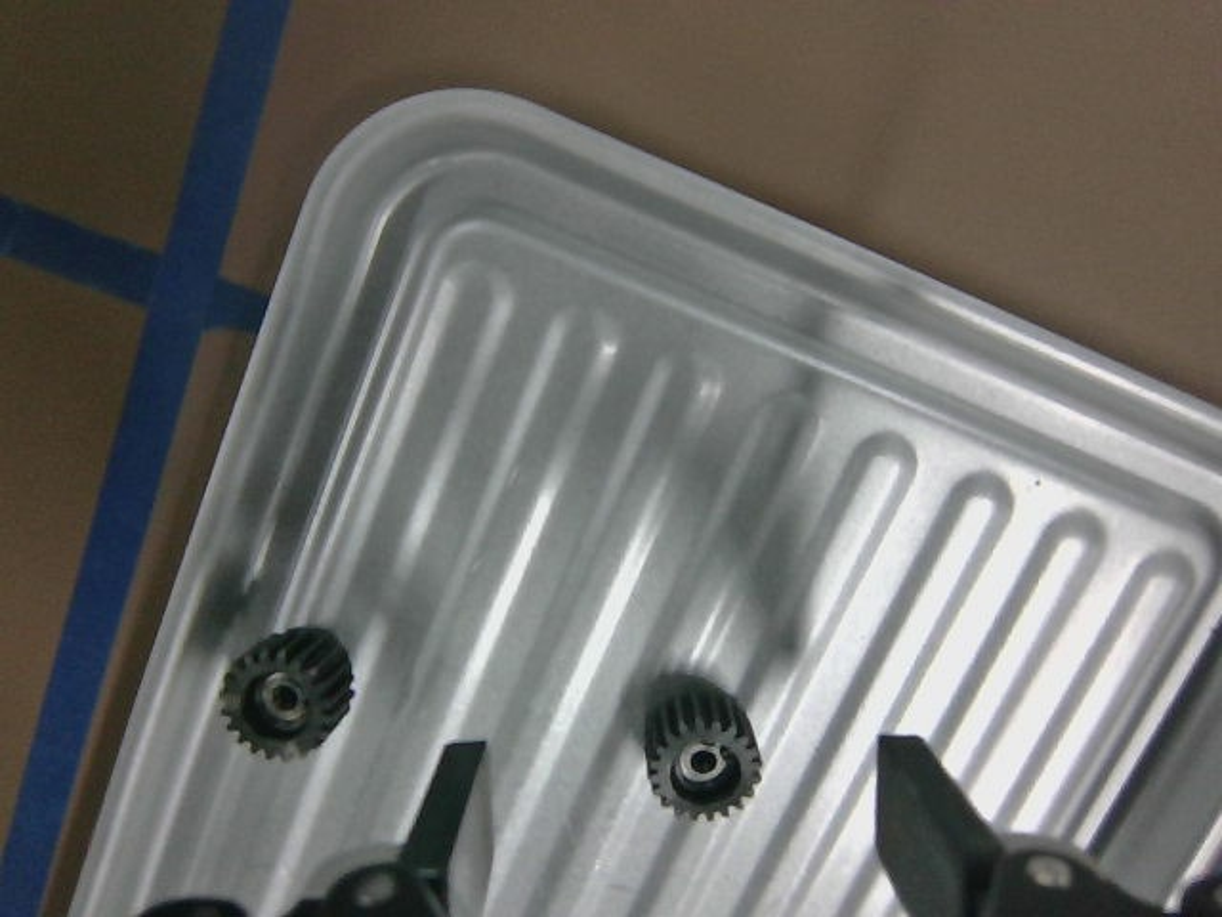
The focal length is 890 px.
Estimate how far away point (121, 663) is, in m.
0.174
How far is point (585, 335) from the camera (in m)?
0.160
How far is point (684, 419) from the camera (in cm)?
16.4
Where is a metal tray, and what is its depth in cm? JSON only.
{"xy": [394, 144], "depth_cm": 14.8}
